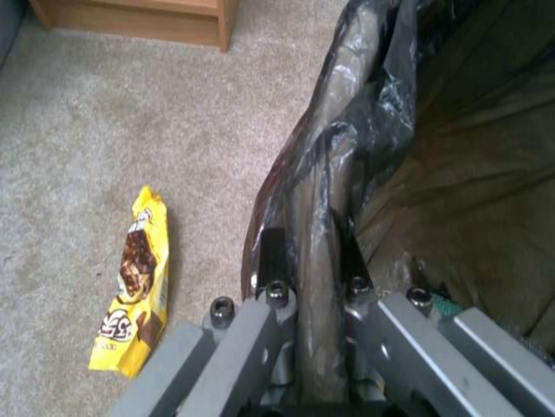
Question: Along the viewing direction, how far away is the spot at (42,183) in meters? Reply in plain English.
Answer: Depth: 0.432 m.

Question: Need depth of the spot at (69,233) from the camera. In meters, please. Reply in plain English.
Answer: 0.401 m, roughly.

Question: Camera-to-spot at (18,347) range in meters? Reply in plain English.
Answer: I'd estimate 0.334 m.

